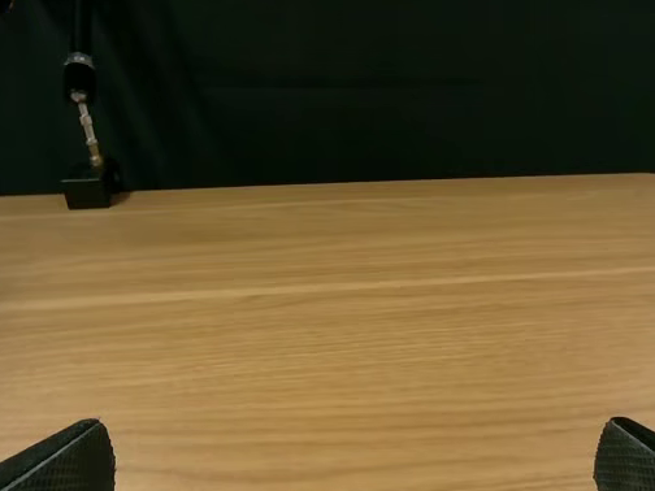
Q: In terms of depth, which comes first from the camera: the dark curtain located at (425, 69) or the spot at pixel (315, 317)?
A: The spot at pixel (315, 317)
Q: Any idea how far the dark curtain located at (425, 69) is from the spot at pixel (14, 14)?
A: 49.8 centimetres
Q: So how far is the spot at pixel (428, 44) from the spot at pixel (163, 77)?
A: 33.9 centimetres
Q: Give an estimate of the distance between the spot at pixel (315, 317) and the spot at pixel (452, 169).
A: 42.5 centimetres
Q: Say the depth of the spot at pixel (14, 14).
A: 61.3 centimetres
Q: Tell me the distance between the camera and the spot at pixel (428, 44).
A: 64.8 centimetres
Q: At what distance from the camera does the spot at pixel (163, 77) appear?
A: 65.2 centimetres
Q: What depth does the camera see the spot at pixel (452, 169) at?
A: 72.8 centimetres
